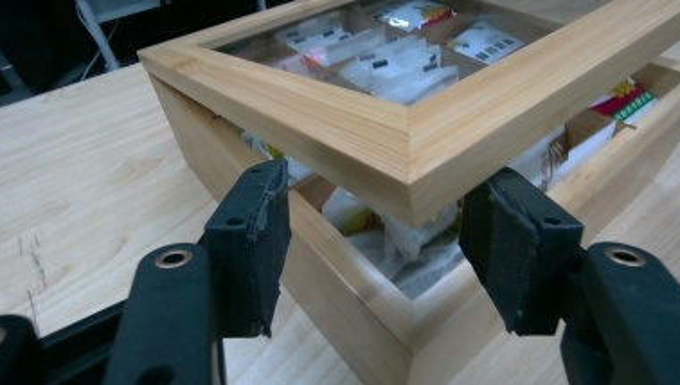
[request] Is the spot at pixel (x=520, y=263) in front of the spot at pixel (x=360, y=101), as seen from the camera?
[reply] Yes.
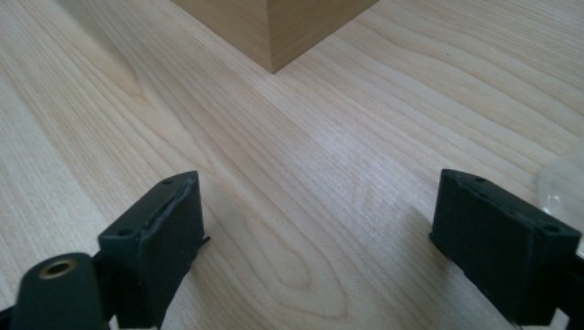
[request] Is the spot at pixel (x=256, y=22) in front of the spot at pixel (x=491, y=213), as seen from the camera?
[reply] No.
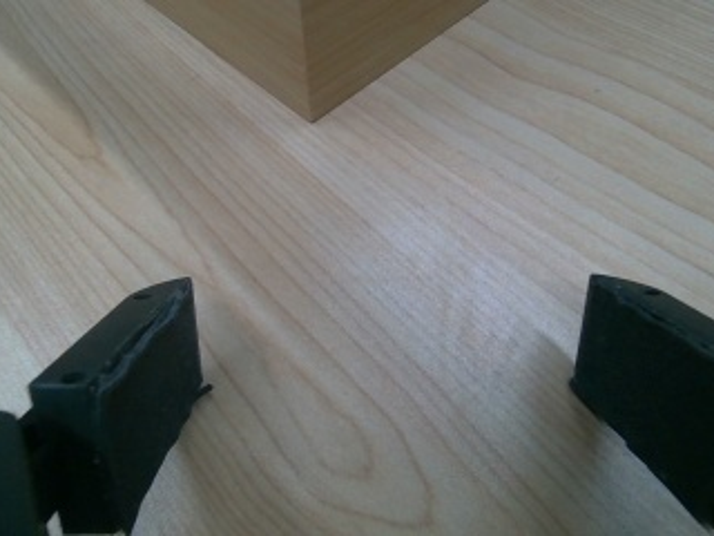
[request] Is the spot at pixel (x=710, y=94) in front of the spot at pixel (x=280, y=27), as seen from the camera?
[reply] No.
